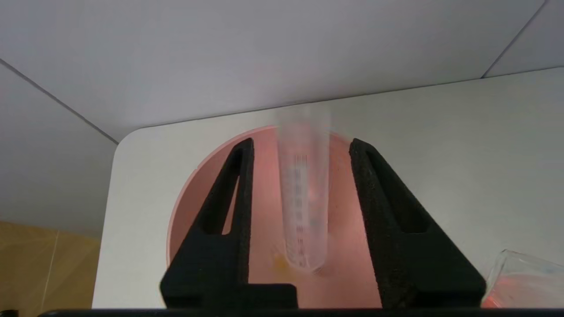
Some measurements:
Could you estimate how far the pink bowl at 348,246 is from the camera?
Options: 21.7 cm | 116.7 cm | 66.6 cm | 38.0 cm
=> 21.7 cm
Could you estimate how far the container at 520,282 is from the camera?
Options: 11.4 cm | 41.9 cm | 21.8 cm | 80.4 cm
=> 21.8 cm
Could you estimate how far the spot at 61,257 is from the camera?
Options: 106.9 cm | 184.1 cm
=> 106.9 cm
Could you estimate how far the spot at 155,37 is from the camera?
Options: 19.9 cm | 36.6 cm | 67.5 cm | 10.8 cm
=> 19.9 cm
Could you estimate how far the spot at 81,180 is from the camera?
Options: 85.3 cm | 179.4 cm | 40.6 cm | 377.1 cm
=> 40.6 cm
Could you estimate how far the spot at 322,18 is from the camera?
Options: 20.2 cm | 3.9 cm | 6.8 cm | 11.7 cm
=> 20.2 cm
